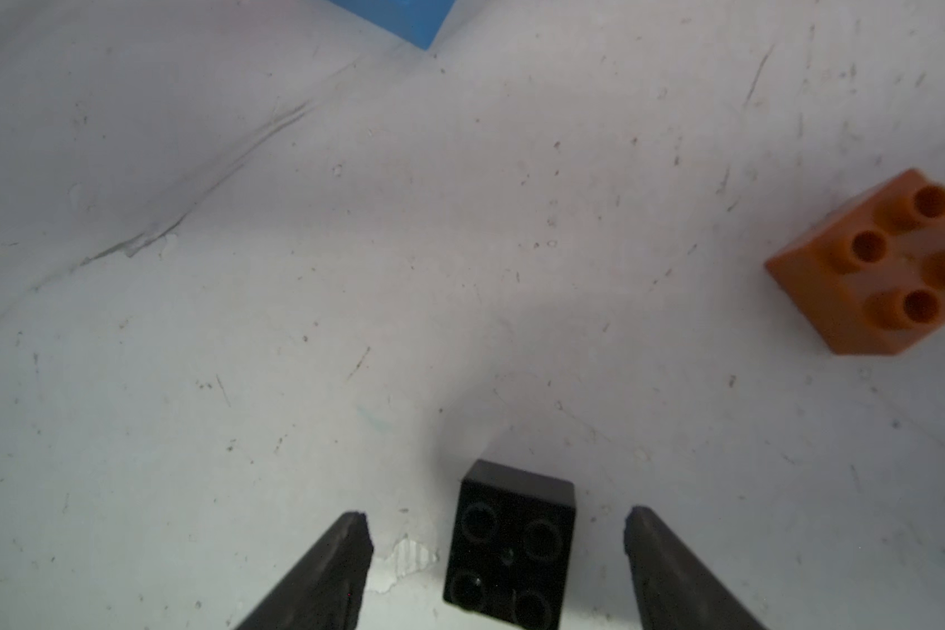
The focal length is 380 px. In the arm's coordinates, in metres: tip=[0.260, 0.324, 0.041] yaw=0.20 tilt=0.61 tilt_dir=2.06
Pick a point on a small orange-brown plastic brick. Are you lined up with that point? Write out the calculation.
Small orange-brown plastic brick: at (895, 262)
Going straight down, the gripper lands at: (498, 523)
Offset right in the picture ~ 0.097 m
Offset up in the picture ~ 0.063 m
Picture right, in the arm's axes = (cos(yaw), sin(yaw)) = (cos(0.20), sin(0.20)) = (0.980, 0.199)
Picture up, in the arm's axes = (-sin(yaw), cos(yaw)) = (-0.199, 0.980)
Move = offset right * picture right + offset up * picture up = 0.097 * (0.980, 0.199) + 0.063 * (-0.199, 0.980) = (0.083, 0.081) m
Target = tip + move = (0.260, 0.324) + (0.083, 0.081) = (0.343, 0.405) m
Length of the move = sqrt(0.083**2 + 0.081**2) = 0.116 m
Lined up (within 0.02 m)? 0.116 >= 0.02, so no
